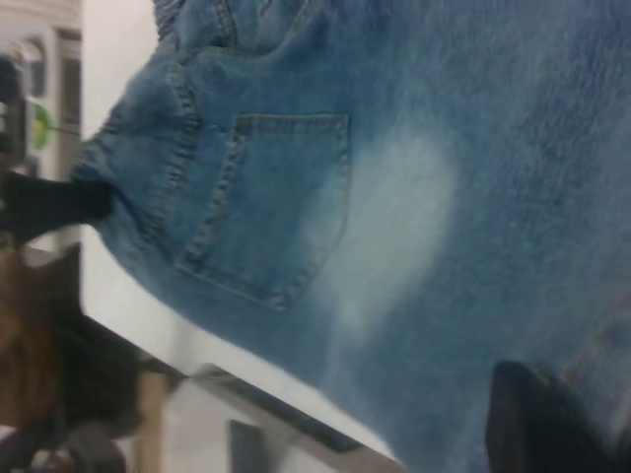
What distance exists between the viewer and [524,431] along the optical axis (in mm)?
96

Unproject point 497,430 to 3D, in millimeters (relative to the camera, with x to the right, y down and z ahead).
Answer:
(36, 36, 117)

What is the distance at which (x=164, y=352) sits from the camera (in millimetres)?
638

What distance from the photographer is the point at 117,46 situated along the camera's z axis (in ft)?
2.43

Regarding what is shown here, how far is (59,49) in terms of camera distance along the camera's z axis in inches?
44.95

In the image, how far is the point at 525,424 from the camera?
0.10 m

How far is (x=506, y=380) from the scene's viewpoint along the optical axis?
11.4 centimetres

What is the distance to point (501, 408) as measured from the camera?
0.374 feet

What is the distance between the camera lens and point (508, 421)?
0.11 meters

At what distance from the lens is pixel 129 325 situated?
72.2 cm
